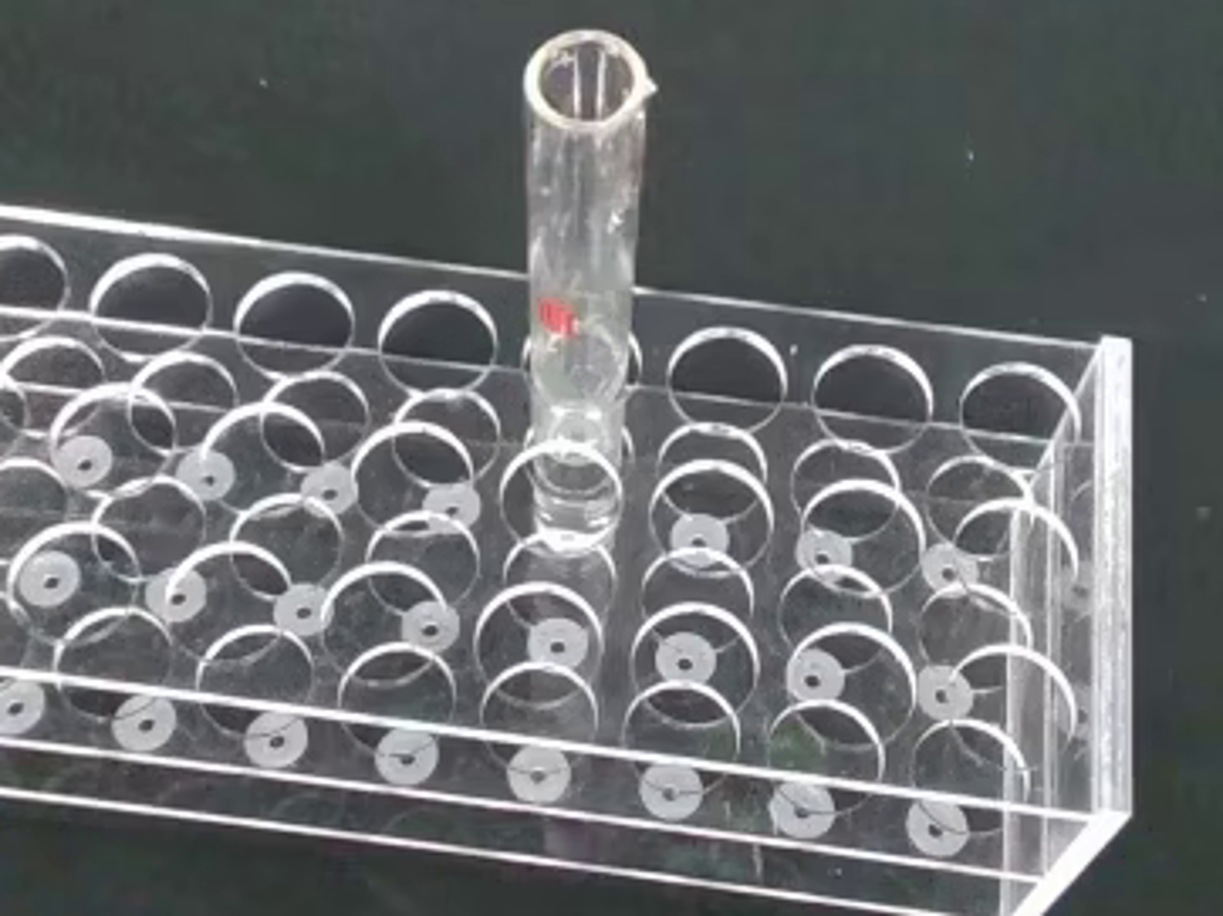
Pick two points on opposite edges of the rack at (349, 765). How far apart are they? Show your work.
Actual size ≈ 11.6 cm
Edges: (293, 830), (365, 257)
Apparent size = √((365 − 293)² + (830 − 257)²) = 578 px
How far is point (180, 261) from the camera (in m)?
0.418
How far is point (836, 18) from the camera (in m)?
0.464
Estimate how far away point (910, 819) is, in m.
0.371
